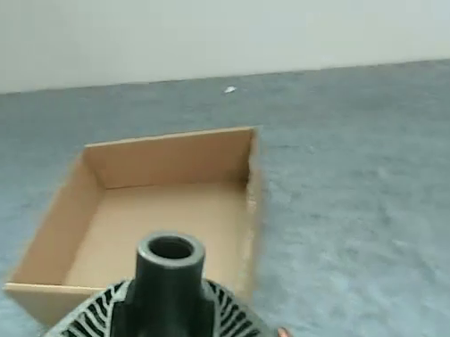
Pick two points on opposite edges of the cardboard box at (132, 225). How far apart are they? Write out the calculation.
True size ≈ 16.0 cm
Endpoints: (32, 240), (257, 208)
Size in pixels = √((257 - 32)² + (240 - 208)²) = 227 px
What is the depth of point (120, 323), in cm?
11.0
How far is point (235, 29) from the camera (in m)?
0.43
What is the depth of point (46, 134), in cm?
49.4
